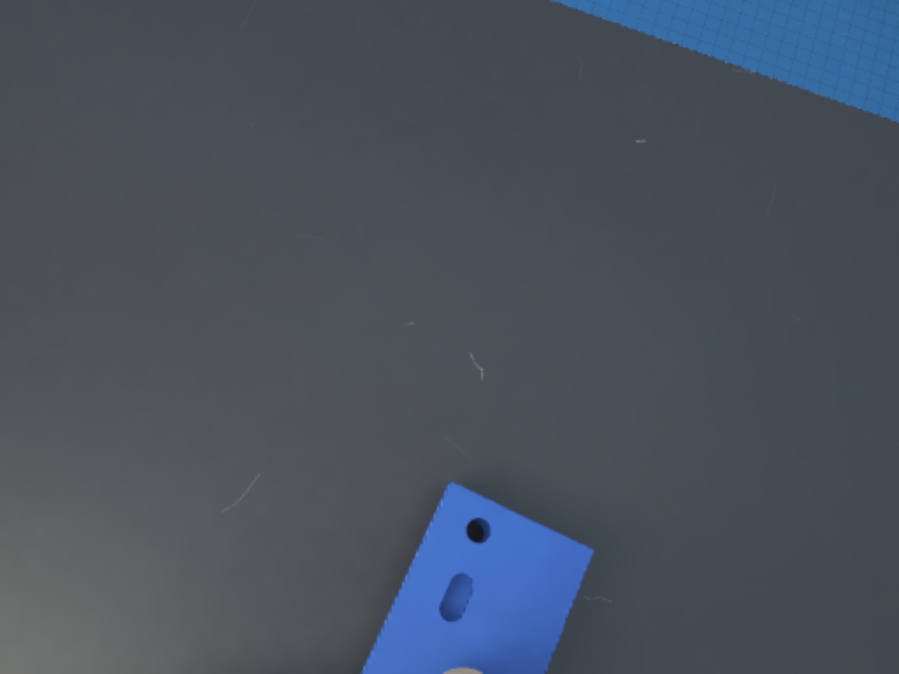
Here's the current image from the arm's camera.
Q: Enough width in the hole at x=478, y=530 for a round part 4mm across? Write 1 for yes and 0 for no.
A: 1
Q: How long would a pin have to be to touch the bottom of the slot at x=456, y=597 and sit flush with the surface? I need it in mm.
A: approximately 5mm
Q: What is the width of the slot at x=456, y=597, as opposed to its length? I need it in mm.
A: approximately 7mm
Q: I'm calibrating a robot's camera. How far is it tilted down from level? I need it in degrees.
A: approximately 73°
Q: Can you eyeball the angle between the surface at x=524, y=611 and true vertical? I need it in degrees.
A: approximately 90°
